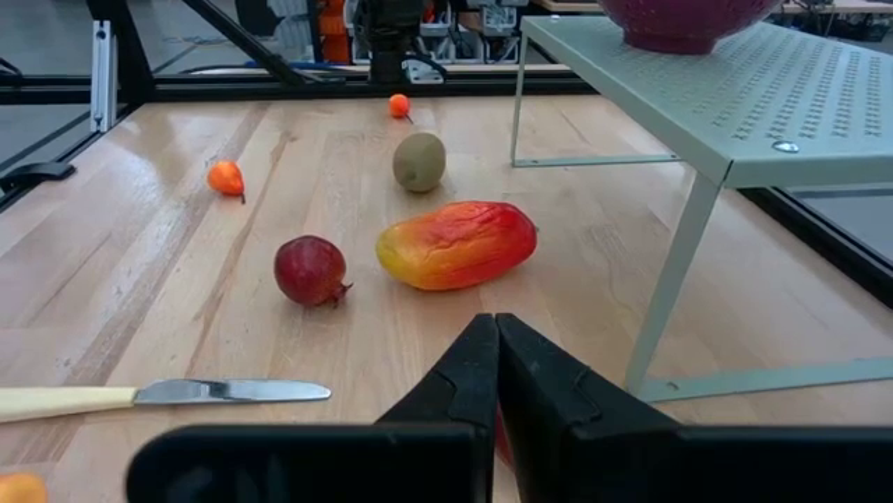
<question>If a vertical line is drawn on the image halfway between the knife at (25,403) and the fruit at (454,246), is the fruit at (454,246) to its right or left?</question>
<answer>right</answer>
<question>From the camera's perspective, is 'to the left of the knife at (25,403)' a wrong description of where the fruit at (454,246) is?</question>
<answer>yes</answer>
